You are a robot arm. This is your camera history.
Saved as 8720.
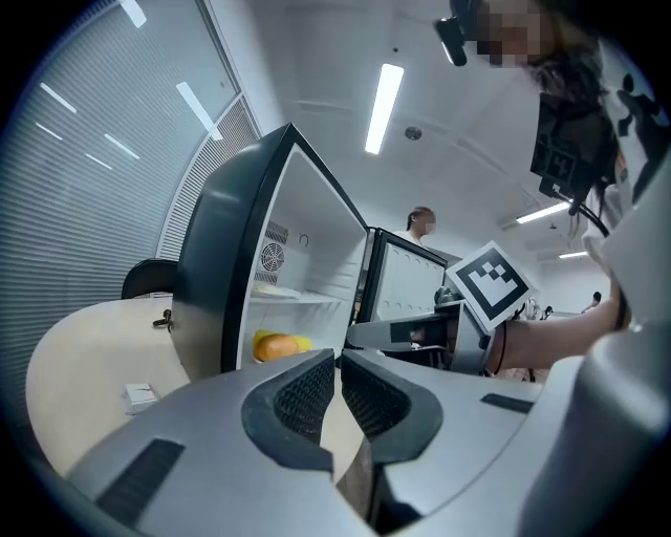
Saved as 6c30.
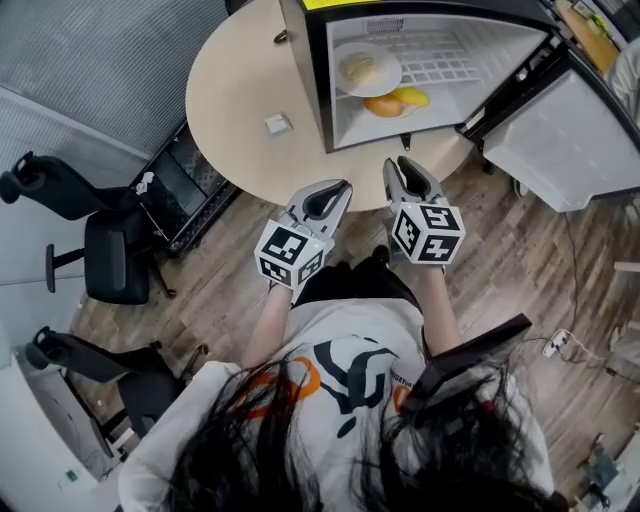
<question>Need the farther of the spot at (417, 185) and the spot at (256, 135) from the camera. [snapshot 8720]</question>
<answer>The spot at (417, 185).</answer>
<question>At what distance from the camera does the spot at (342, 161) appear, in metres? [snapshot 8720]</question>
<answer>Approx. 2.74 meters.</answer>
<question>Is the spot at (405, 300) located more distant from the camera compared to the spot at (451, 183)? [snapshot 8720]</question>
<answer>No.</answer>
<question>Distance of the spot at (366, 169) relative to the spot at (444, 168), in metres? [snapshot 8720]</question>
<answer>Approx. 1.50 meters.</answer>
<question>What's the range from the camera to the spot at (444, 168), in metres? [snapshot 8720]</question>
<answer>Approx. 2.31 meters.</answer>
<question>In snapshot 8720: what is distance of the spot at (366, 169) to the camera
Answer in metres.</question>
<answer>Approx. 2.74 meters.</answer>
